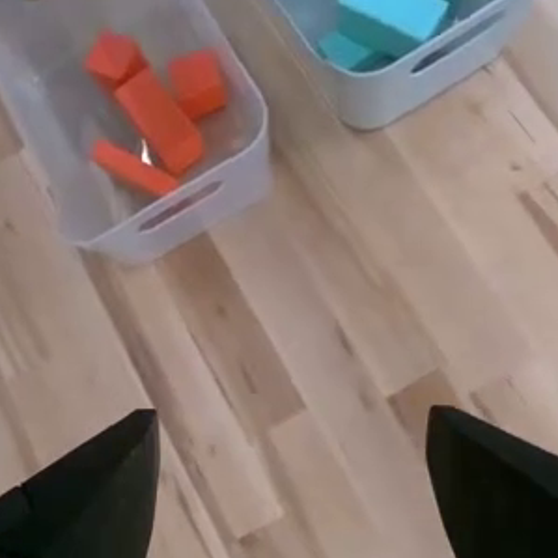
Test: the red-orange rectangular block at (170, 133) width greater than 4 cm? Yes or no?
No
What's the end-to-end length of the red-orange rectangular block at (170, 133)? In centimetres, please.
6.9 cm
